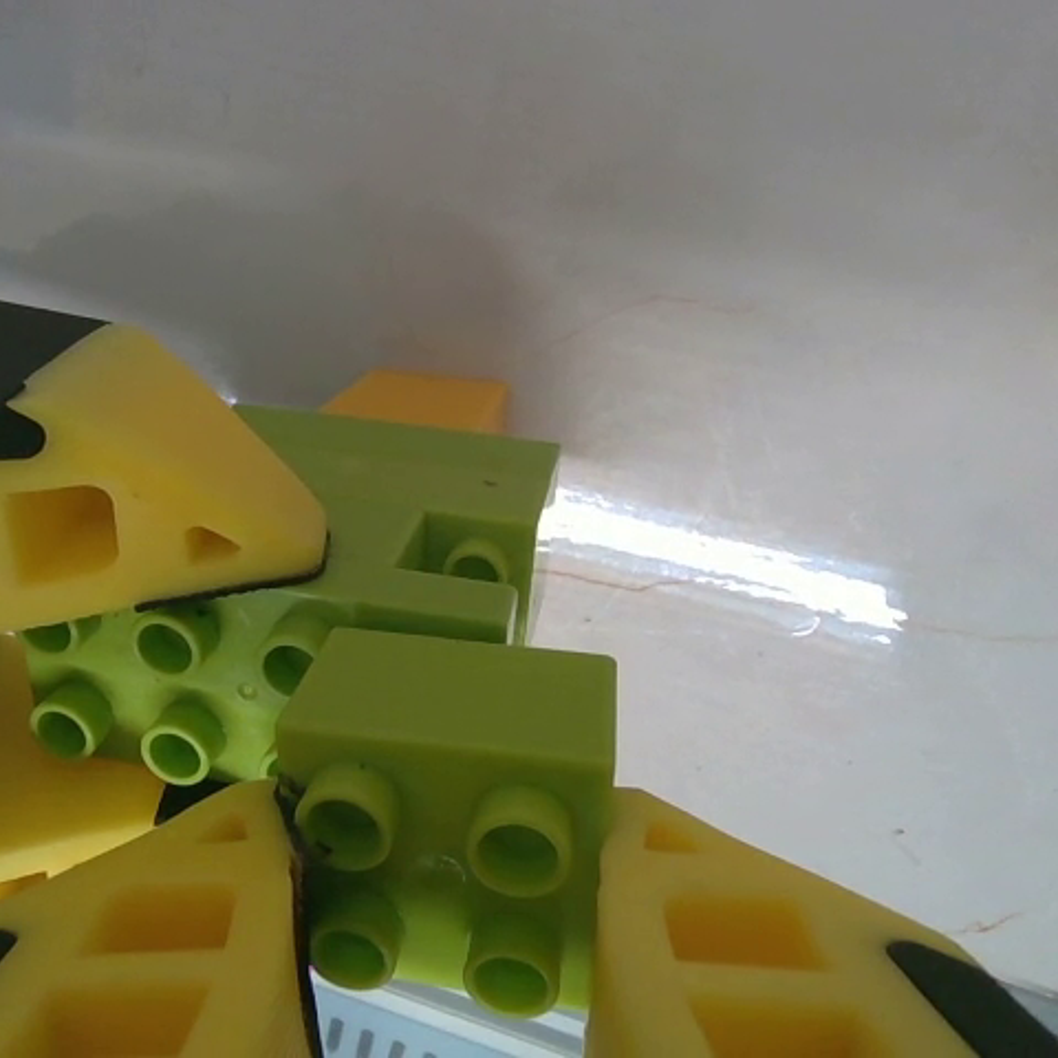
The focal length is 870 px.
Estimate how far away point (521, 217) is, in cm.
17.9
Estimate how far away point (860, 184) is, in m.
0.162
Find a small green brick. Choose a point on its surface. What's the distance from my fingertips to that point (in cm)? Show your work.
Where the fingertips would meet: at (449, 838), depth ≈ 9.4 cm
Small green brick: at (424, 743), depth ≈ 8.0 cm
Ahead = object depth - fingertip depth = 8.0 - 9.4 = -1.4 cm
Right of the fingertips ≈ -0.2 cm
Down from the fingertips ≈ -1.4 cm
Straight-line distance = sqrt(ahead^2 + right^2 + down^2) = sqrt((-1.4)^2 + (-0.2)^2 + (-1.4)^2) = 2.0 cm
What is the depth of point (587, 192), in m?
0.174
